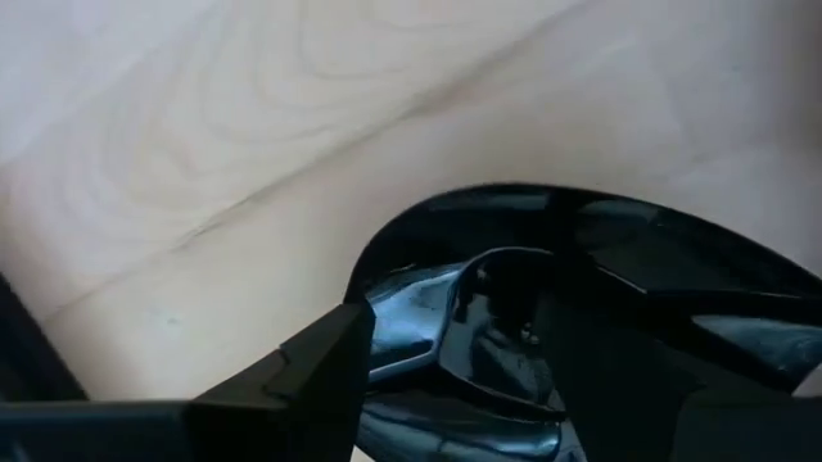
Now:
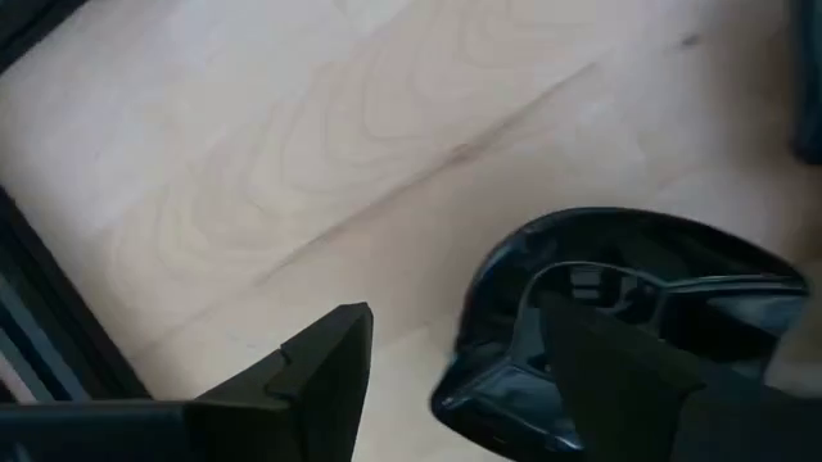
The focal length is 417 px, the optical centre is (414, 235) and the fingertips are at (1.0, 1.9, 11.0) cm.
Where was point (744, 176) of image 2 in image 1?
[800, 160]
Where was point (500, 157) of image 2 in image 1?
[478, 108]
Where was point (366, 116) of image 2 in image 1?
[309, 46]
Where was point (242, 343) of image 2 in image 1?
[162, 314]
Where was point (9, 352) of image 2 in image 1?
out of view
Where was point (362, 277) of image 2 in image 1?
[302, 247]
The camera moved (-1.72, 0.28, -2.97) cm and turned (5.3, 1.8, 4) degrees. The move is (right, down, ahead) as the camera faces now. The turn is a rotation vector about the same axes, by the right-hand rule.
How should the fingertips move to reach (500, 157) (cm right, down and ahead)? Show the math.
Match in image 1: (478, 108)
Lens distortion: small
With the camera's turn undone = (478, 108) rotated by (-5.3, -1.8, -4) degrees = (456, 146)
Shift in x = 456 - 500 = -44 px
Pixels from centre = 456 - 414 = 42 px
Depth = (focal length * move right - pixels from centre * move ahead) / shift = (417 * (-1.72) - 42 * (-2.97)) / (-44) = (-717.24 - (-124.74)) / (-44) = -592.5 / (-44) = 13.5 cm
Right of the camera = (x - centre x) * depth / focal length = (500 - 414) * 13.5 / 417 = 2.8 cm
Down from the camera = (y - centre y) * depth / focal length = (157 - 235) * 13.5 / 417 = -2.5 cm
Offset = (right, down, depth) - fingertips = (2.8, -2.5, 13.5) - (1.0, 1.9, 11.0) = (1.8, -4.4, 2.5) cm
Would the fingertips close on that exact spot? no
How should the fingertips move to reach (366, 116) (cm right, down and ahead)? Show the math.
Match in image 1: (309, 46)
Lens distortion: small
With the camera's turn undone = (309, 46) rotated by (-5.3, -1.8, -4) degrees = (288, 97)
Shift in x = 288 - 366 = -78 px
Pixels from centre = 288 - 414 = -126 px
Depth = (focal length * move right - pixels from centre * move ahead) / shift = (417 * (-1.72) - (-126) * (-2.97)) / (-78) = (-717.24 - 374.22) / (-78) = -1091.46 / (-78) = 14.0 cm
Right of the camera = (x - centre x) * depth / focal length = (366 - 414) * 14.0 / 417 = -1.6 cm
Down from the camera = (y - centre y) * depth / focal length = (116 - 235) * 14.0 / 417 = -4.0 cm
Offset = (right, down, depth) - fingertips = (-1.6, -4.0, 14.0) - (1.0, 1.9, 11.0) = (-2.6, -5.9, 3.0) cm
Would the fingertips close on that exact spot? no
